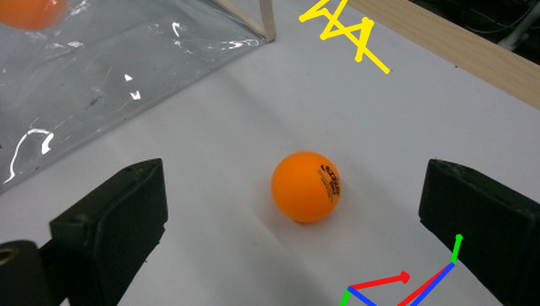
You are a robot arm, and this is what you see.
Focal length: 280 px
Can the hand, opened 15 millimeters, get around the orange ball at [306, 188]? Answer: nope
